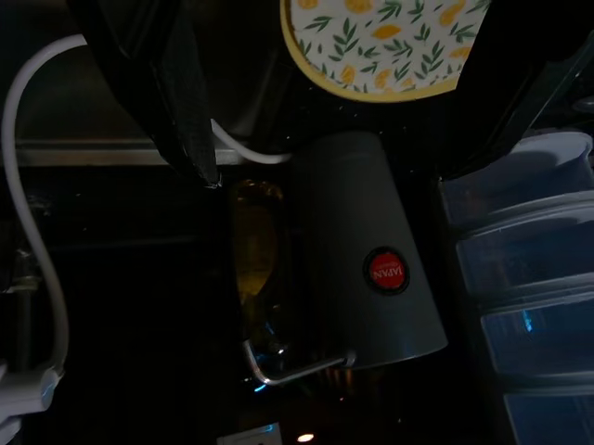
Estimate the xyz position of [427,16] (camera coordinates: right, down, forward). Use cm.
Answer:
(9.4, -14.6, 27.1)

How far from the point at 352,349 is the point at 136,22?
329 mm

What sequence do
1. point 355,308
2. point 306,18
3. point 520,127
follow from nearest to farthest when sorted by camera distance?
point 520,127, point 306,18, point 355,308

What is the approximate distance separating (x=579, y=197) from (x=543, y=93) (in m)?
0.436

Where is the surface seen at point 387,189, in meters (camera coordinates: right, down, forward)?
(0.094, -0.030, 0.393)

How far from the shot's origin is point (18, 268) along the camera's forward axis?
0.336 metres

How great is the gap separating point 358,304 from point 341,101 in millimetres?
196

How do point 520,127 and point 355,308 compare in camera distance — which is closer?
point 520,127

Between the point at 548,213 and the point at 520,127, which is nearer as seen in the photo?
the point at 520,127

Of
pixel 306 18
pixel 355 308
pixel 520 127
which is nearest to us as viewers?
pixel 520 127

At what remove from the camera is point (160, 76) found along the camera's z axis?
0.066 metres

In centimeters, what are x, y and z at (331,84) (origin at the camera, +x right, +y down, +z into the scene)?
(2.8, -10.9, 30.6)

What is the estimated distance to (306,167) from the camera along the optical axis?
409 millimetres

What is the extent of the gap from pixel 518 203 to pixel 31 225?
0.538 metres

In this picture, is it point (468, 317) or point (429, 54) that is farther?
point (468, 317)

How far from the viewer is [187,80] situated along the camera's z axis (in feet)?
0.262

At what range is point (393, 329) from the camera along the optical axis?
0.339 meters

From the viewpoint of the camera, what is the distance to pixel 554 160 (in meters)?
0.476

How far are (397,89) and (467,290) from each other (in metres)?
0.257

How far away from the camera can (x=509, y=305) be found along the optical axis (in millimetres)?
416

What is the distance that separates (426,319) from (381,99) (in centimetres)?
20.7

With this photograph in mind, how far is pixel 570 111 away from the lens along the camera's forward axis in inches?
16.92

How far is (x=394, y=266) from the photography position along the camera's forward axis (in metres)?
0.358
